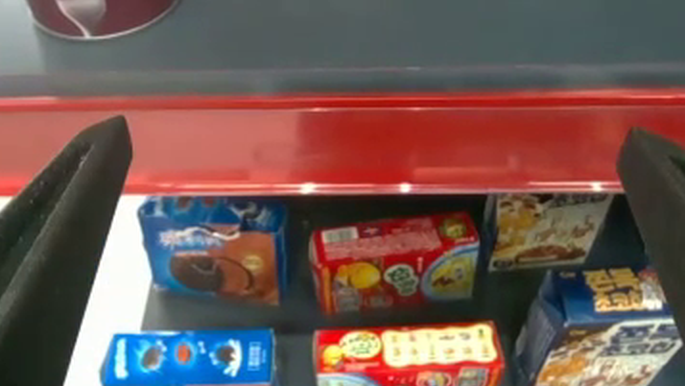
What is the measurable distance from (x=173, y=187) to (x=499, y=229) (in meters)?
0.377

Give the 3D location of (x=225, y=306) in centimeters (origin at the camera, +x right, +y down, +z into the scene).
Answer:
(-10.9, 10.5, 58.2)

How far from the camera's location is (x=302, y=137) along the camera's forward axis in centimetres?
23.6

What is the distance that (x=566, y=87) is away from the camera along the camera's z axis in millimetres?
235

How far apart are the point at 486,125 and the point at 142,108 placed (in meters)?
0.128

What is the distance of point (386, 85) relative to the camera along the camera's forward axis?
23.4 cm

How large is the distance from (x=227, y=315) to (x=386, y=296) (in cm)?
14.7

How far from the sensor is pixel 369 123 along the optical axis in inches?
9.18

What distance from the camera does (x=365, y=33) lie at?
0.246 meters

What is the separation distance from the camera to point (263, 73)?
0.231 meters

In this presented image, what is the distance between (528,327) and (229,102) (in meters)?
0.364

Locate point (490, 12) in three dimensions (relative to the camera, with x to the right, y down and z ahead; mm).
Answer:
(60, -74, 255)

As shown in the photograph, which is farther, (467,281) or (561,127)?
(467,281)

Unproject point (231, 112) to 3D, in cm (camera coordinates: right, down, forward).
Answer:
(-4.1, -3.0, 22.9)

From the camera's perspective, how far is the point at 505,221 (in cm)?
55.3

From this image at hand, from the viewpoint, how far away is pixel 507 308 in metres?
0.578

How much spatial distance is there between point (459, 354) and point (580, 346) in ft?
0.286

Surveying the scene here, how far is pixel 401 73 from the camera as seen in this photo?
0.232m

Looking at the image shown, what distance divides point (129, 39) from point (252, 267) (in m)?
0.344

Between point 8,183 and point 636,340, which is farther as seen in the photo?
point 636,340
